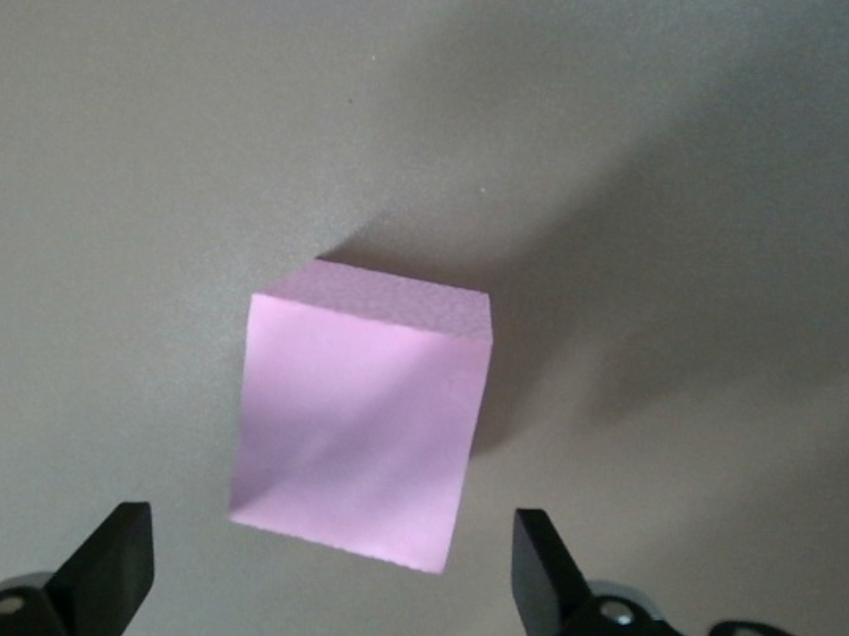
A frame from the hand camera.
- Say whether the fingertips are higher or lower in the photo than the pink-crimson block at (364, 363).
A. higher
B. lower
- B
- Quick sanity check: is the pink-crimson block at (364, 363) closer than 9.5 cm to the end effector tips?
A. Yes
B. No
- A
